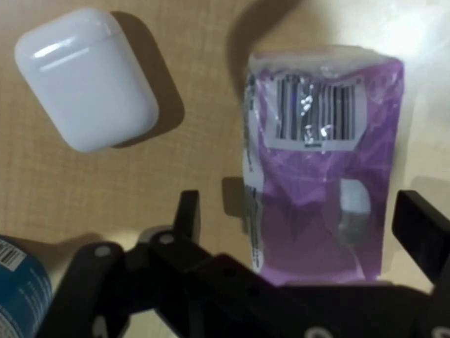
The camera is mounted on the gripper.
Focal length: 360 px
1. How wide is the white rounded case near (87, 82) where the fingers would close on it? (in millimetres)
Looks like 43mm.
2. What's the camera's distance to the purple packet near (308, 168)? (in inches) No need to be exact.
Estimated at 6in.
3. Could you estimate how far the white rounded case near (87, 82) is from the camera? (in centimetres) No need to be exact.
14cm.
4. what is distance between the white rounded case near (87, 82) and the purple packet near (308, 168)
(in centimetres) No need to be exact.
I get 10cm.
